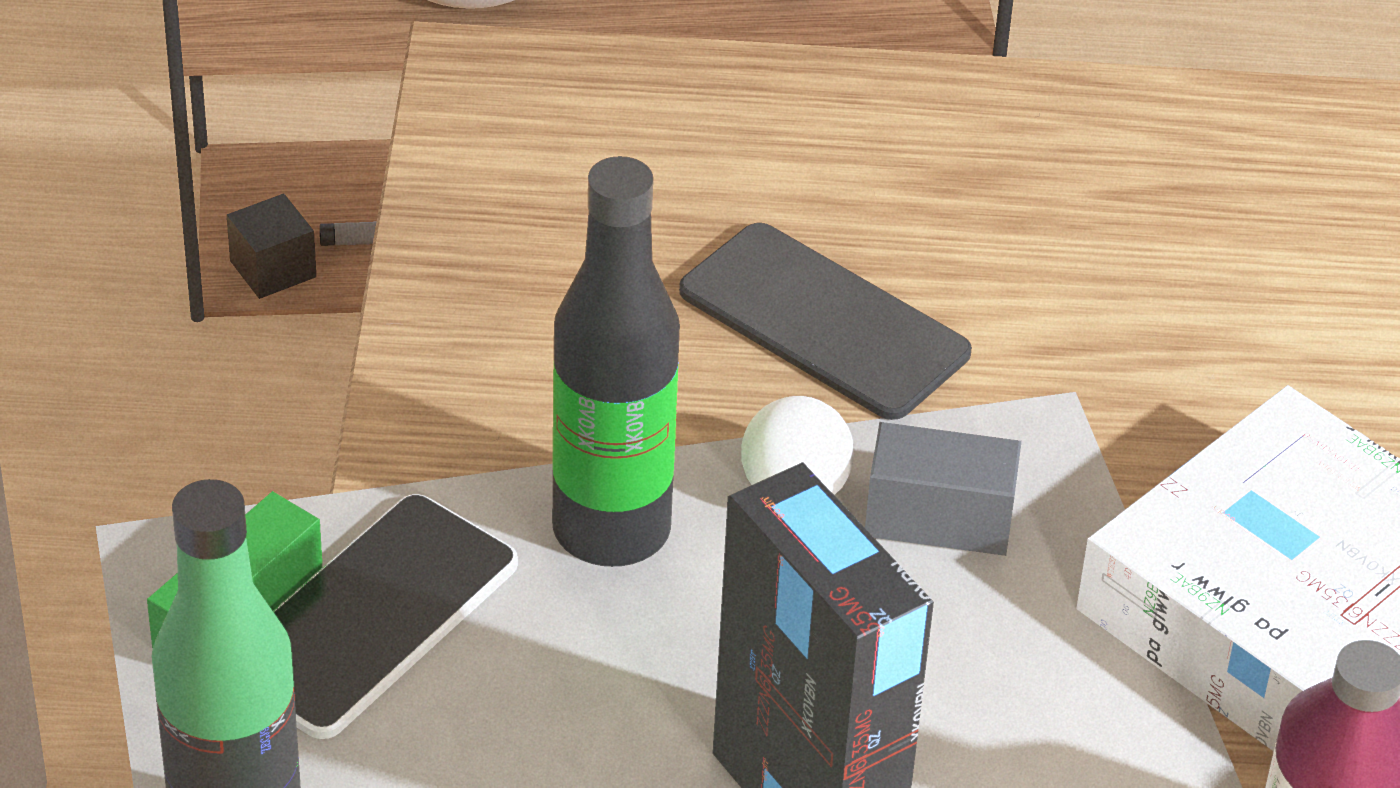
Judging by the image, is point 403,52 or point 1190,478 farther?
point 403,52

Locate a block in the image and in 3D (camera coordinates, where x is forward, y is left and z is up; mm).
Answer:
(942, 488), at (1772, -120, -47)

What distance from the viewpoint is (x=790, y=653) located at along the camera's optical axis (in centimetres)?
158.3

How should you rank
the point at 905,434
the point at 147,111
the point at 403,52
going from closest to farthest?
the point at 905,434
the point at 403,52
the point at 147,111

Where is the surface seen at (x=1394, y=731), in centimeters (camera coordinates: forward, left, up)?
(155.9, -30.1, -14.7)

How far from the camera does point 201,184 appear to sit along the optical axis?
3077 millimetres

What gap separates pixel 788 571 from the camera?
155.3 centimetres

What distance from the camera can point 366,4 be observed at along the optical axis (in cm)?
284.8

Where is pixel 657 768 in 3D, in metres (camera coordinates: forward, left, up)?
(1.695, 0.020, -0.177)

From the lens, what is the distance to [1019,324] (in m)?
1.920

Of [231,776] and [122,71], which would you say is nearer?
[231,776]

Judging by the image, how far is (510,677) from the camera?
1732mm

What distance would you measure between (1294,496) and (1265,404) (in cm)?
6.4

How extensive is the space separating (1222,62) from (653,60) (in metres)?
1.290

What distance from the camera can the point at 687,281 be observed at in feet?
6.308

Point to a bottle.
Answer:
(615, 381)

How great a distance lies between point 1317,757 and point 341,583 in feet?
1.608

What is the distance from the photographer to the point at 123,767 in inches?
103.54

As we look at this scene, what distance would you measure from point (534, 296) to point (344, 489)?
172 millimetres
